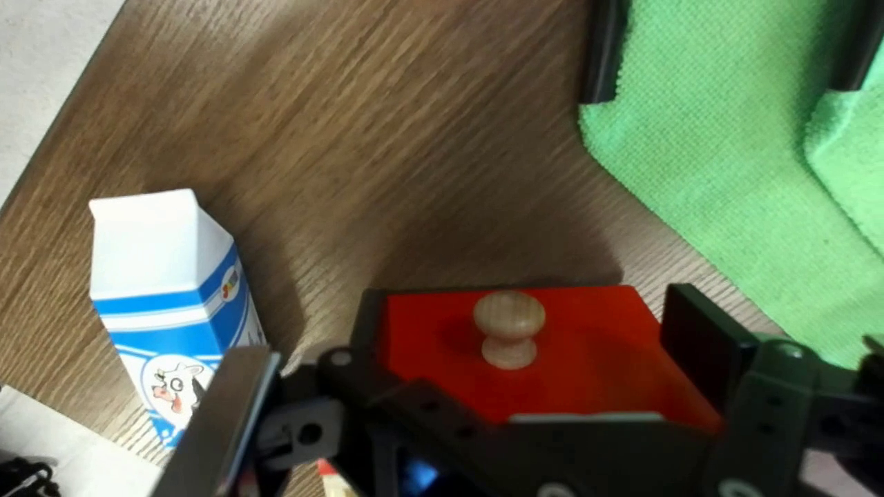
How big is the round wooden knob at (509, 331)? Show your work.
True span ~ 2.7 cm
Endpoints: (509, 290), (509, 368)
Span in the image = 368 - 290 = 78 px
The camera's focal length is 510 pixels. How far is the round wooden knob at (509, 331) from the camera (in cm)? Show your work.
Depth = focal length * true span / span in the image = 510 * 2.7 / 78 = 17.7 cm
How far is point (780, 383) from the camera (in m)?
0.10
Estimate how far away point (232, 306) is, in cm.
20.2
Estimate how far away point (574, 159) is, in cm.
19.5
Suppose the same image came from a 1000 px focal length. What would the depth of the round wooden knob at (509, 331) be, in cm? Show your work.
Depth = focal length * true span / span in the image = 1000 * 2.7 / 78 = 34.6 cm
